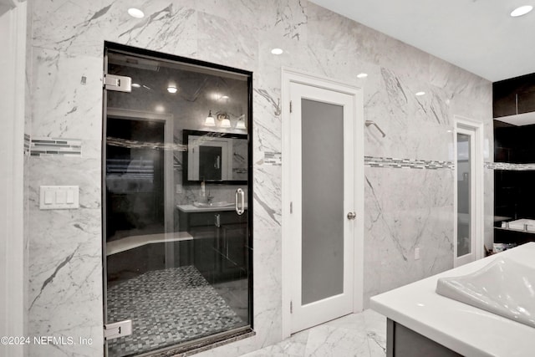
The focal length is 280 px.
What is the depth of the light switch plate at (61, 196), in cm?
147.1
